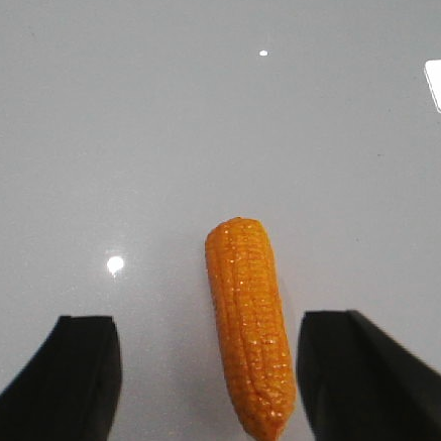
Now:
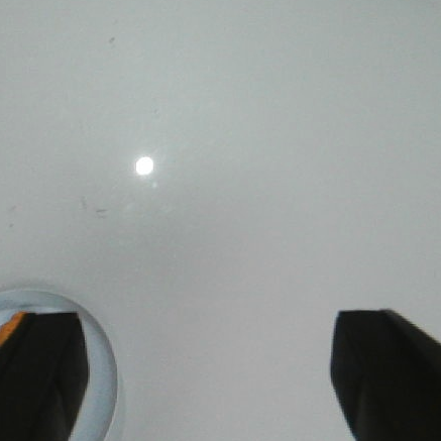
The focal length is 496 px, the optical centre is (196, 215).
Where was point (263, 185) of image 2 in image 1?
[159, 61]
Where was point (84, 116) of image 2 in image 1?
out of view
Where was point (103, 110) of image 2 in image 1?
out of view
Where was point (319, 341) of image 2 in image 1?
[254, 172]
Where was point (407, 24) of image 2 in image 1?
out of view
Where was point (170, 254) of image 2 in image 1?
[66, 140]
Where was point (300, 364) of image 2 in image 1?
[238, 198]
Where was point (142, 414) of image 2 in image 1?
[54, 296]
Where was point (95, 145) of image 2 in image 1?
out of view
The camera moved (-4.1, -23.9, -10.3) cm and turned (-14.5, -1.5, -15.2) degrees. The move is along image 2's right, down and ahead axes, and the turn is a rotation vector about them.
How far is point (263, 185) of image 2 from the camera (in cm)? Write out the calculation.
Match in image 1: (159, 61)
Lens distortion: small
Without the rotation = (159, 61) rotated by (14.5, 1.5, 15.2) degrees = (233, -94)
Parallax in y = -94 − 185 = -279 px
Pixels from centre = -94 − 215 = -309 px
Depth = (focal length × move down − pixels from centre × move ahead) / parallax = (496 × (-23.9) − (-309) × (-10.3)) / (-279) = (-11854.4 − 3182.7) / (-279) = -15037.1 / (-279) = 53.9 cm
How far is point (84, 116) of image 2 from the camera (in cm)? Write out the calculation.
Match in image 1: out of view, so can't triangulate
Depth by eye ≈ 56.8 cm
